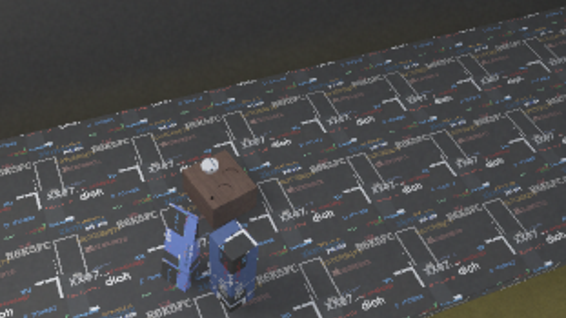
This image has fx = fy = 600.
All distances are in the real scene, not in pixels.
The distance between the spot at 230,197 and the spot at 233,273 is 8.4in.
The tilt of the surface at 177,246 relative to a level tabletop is 76°.
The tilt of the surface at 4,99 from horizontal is 90°.
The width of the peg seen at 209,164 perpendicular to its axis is 1.3in.
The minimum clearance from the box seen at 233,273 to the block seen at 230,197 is 4.1in.
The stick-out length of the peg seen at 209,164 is 0.3in.
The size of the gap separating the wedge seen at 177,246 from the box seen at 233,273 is 1.2in.
